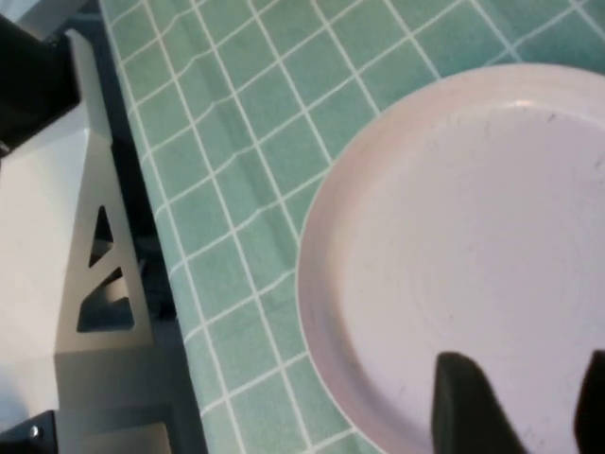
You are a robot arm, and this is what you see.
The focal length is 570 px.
(1) If I'm looking through this camera, how far away is the plate at (473,236), in metres?
Solution: 0.301 m.
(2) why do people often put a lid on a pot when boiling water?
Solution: it traps heat so the water boils faster.
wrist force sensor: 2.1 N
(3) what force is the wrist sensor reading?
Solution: 2.1 N
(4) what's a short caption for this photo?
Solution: pale plate on checked green cloth
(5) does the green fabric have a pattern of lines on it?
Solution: yes, it does
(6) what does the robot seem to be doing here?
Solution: maybe reaching for a plate
